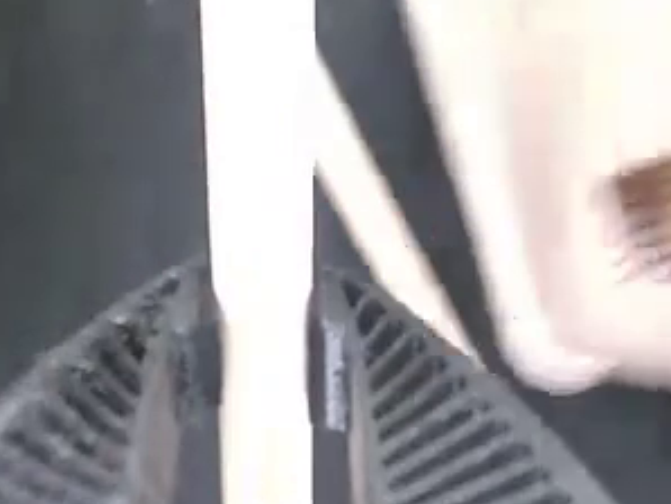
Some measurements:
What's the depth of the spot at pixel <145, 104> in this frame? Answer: ~0.230 metres.
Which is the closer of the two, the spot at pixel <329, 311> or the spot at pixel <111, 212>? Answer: The spot at pixel <329, 311>.
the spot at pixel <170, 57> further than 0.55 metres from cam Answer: No.
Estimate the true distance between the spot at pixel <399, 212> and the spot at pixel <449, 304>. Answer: ~0.025 metres.
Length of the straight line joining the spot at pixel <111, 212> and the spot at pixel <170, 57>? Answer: ~0.038 metres.
